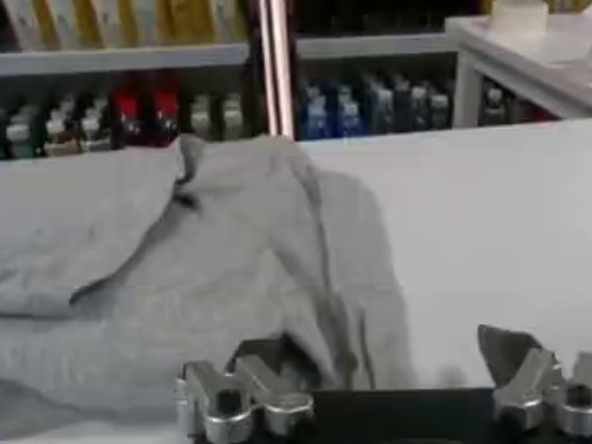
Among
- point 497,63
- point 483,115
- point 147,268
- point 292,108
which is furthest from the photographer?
point 483,115

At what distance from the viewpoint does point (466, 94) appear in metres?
1.032

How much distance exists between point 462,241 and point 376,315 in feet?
0.282

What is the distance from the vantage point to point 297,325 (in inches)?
9.54

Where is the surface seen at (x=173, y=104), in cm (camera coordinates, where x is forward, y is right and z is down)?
(119.0, -25.5, -25.0)

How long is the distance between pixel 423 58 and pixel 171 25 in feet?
2.031

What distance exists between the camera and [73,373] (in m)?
0.237

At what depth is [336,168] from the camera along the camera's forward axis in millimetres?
407

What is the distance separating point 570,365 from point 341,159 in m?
0.248

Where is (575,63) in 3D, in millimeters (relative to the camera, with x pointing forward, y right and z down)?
(686, 382, -217)

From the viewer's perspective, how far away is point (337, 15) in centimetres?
115.9

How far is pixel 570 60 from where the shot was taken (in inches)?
27.39

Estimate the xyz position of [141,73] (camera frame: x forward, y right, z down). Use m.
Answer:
(1.304, -0.352, -0.343)

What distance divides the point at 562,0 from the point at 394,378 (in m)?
1.253

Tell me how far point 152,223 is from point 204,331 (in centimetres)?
10.5

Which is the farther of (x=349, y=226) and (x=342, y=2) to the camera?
(x=342, y=2)

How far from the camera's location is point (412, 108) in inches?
48.56

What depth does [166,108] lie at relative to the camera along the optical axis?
1.186m

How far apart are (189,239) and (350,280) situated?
0.337 ft

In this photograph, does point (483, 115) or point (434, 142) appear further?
point (483, 115)

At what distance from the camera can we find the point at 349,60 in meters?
1.353

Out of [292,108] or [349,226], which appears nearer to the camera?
[349,226]

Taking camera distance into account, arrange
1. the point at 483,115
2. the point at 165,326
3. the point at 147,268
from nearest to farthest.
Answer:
the point at 165,326 → the point at 147,268 → the point at 483,115
